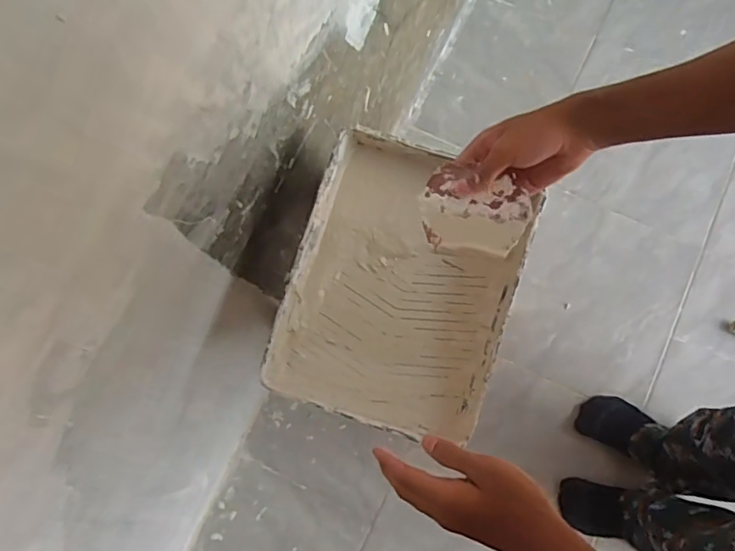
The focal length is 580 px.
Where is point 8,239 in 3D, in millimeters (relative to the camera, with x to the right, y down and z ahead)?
(-250, -25, 423)

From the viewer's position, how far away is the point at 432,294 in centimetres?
75.4

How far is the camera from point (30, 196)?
425mm

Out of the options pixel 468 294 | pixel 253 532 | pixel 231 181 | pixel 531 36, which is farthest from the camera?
pixel 531 36

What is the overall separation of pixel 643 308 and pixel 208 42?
0.990 meters

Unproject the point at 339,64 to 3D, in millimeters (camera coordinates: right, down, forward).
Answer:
(-37, -292, 800)

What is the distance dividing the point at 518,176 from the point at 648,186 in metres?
0.835

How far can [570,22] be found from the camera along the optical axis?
4.383 ft

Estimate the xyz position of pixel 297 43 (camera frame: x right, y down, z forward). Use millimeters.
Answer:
(-80, -269, 676)

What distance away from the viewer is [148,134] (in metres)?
0.507

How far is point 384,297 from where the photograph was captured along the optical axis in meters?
0.760

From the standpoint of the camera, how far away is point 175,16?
1.538 ft

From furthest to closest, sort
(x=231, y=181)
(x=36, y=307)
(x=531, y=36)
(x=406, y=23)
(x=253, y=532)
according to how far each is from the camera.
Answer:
(x=531, y=36) → (x=253, y=532) → (x=406, y=23) → (x=231, y=181) → (x=36, y=307)

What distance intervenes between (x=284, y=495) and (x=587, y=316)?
708 mm

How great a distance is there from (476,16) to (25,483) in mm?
1244

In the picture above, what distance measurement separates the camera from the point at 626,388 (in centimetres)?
113.0

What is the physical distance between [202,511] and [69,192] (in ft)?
2.811

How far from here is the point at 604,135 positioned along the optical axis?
463 millimetres

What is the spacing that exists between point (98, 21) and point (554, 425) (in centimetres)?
101.6

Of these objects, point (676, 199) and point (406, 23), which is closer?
point (406, 23)

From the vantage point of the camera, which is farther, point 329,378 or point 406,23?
point 406,23

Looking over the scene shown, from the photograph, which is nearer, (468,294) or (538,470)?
(468,294)

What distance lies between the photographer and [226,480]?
114.7 cm
